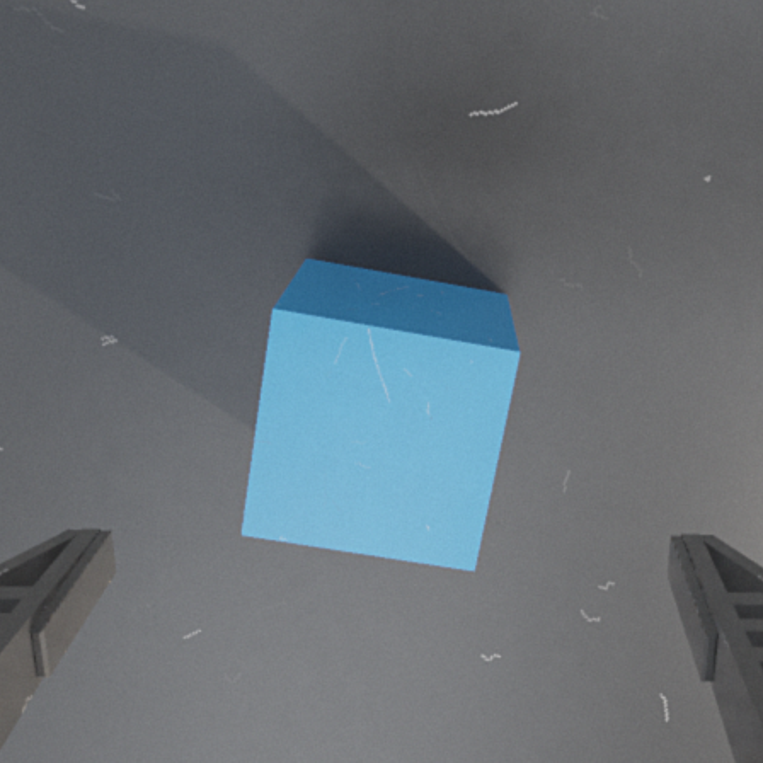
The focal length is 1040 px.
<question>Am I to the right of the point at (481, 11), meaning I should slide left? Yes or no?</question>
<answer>No.</answer>
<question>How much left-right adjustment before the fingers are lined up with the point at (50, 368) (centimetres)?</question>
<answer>9.3 cm left.</answer>
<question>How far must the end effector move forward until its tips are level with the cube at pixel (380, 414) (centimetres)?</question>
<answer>About 7.8 cm.</answer>
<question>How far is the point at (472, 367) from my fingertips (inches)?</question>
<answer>About 3.1 in.</answer>
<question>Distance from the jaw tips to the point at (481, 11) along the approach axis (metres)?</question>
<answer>About 0.130 m.</answer>
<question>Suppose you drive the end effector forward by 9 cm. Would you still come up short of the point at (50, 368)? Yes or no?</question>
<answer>Yes.</answer>
